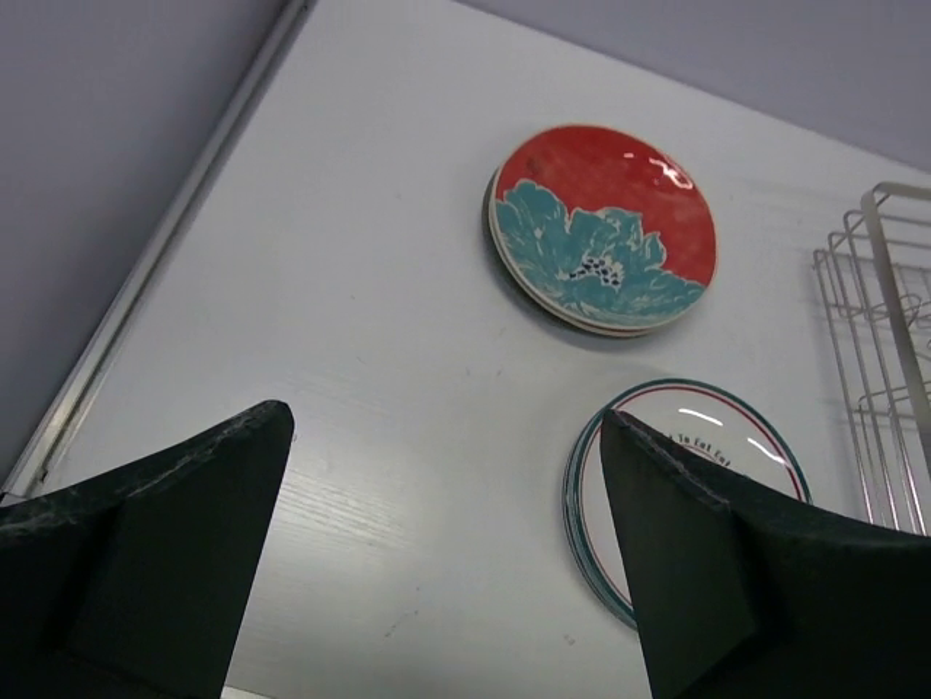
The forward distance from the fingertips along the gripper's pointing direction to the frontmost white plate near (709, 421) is 17.8 cm.
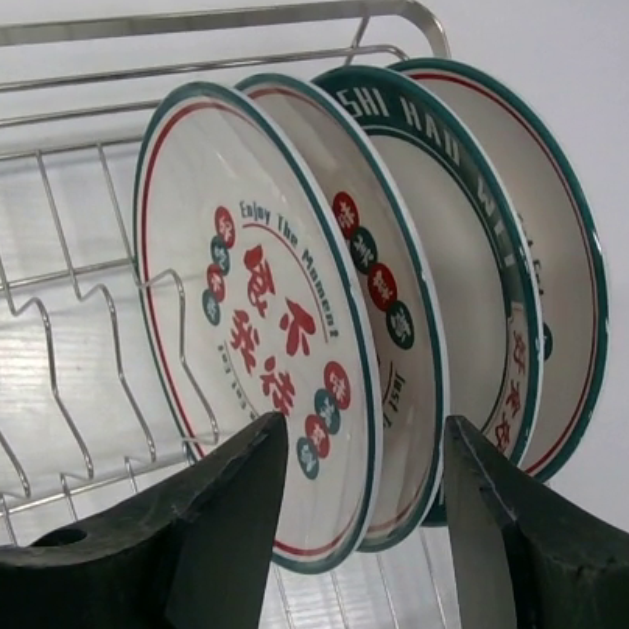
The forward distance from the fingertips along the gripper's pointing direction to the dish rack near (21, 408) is 10.0 cm.
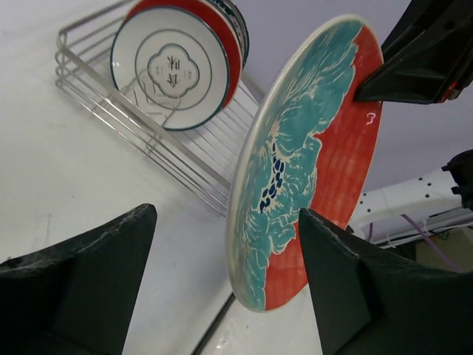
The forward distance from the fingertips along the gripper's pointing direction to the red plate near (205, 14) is 39.1 cm.
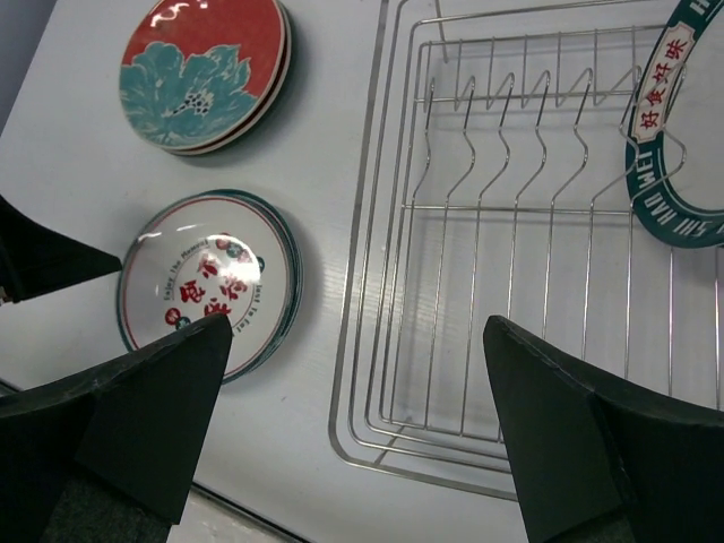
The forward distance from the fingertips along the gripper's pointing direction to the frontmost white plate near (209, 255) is 23.1 cm.
